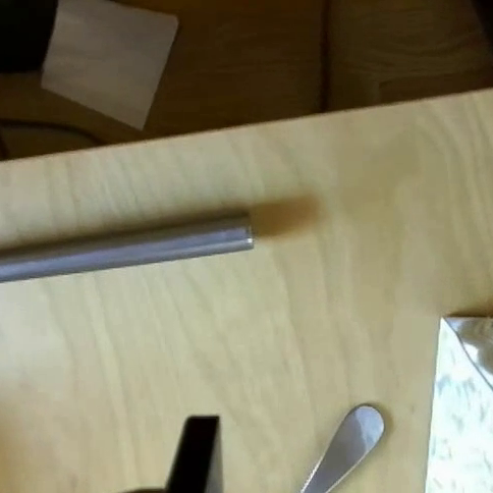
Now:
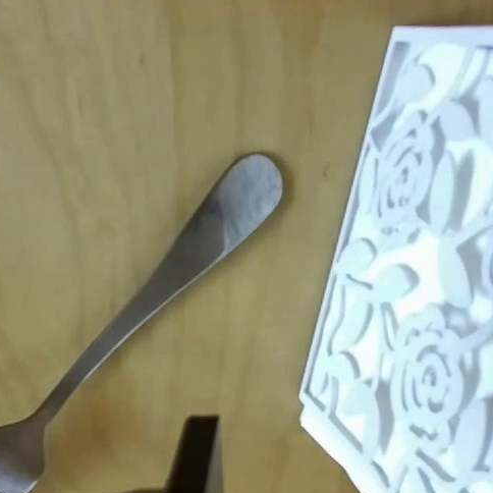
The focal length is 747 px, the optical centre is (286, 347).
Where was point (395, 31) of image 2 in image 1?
[442, 320]
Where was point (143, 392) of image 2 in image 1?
out of view
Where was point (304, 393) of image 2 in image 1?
out of view
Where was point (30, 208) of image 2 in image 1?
[230, 453]
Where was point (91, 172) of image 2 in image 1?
[263, 429]
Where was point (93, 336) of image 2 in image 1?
out of view
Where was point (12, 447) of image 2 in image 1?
out of view
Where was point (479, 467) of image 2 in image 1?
out of view
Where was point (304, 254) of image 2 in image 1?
[406, 462]
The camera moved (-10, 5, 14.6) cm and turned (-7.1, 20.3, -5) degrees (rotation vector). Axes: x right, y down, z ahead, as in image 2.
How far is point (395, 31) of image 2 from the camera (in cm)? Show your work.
Match in image 1: (442, 320)
Lens distortion: small
Without the rotation = (442, 320) rotated by (7.1, -20.3, 5) degrees = (180, 228)
Parallax in x = 180 - 395 = -215 px
Pixels from centre = 180 - 286 = -106 px
Depth = (focal length × move right - pixels from centre × move ahead) / parallax = (747 × (-10) - (-106) × 14.6) / (-215) = (-7470 - (-1547.6)) / (-215) = -5922.4 / (-215) = 27.5 cm
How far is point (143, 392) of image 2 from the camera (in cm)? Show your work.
Match in image 1: out of view, so can't triangulate
Depth by eye ≈ 31.0 cm
